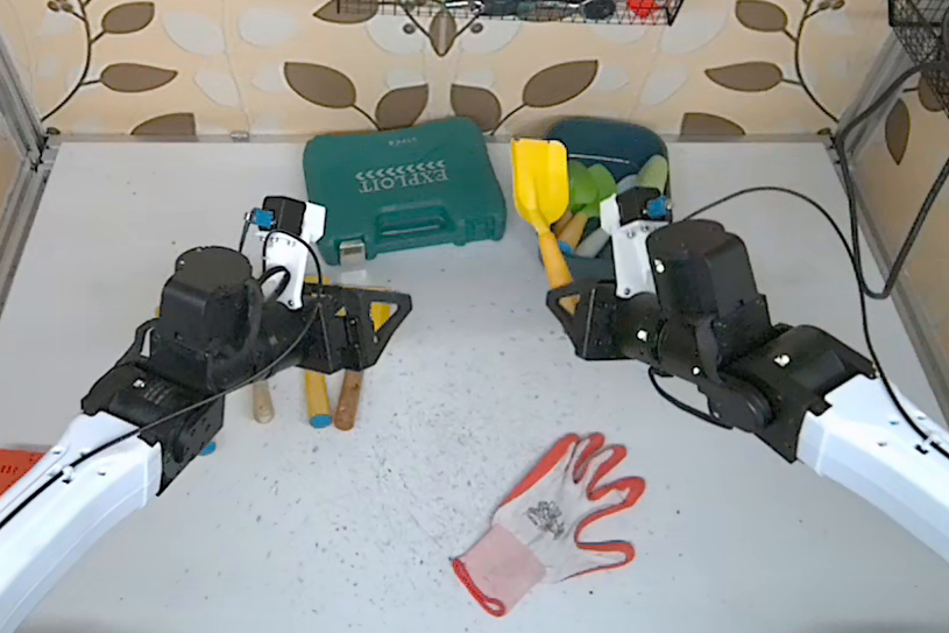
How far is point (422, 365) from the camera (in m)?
1.005
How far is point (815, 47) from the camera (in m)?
1.142
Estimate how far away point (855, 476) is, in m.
0.530
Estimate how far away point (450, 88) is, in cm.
119.7
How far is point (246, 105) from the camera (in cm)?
123.0
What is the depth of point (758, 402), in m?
0.565
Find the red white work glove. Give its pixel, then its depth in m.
(531, 541), 0.861 m
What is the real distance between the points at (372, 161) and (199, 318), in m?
0.566
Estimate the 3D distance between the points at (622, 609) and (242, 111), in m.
0.804
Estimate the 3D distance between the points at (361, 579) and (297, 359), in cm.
28.8
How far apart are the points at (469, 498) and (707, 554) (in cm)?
24.3
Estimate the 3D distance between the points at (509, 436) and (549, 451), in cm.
4.6
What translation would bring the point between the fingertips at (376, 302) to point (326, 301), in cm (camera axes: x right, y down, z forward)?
-3.9, -1.0, -9.9
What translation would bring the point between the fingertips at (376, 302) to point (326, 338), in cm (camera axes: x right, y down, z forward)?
-3.9, 2.0, -10.1
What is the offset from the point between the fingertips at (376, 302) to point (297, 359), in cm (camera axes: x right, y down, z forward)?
-6.4, 3.9, -8.7
